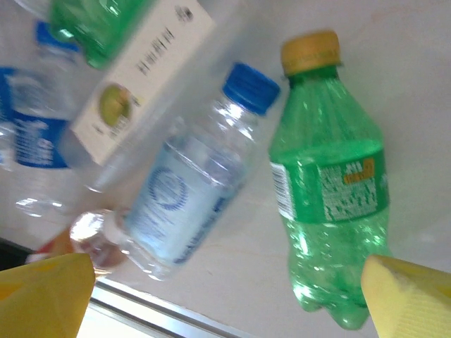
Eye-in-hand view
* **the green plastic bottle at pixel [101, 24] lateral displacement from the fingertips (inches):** 3 left
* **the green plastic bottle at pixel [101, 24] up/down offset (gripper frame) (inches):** 3 up
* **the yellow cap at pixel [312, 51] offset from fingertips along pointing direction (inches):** 3
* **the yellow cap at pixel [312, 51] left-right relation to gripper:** right
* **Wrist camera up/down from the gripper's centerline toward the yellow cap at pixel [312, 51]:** up
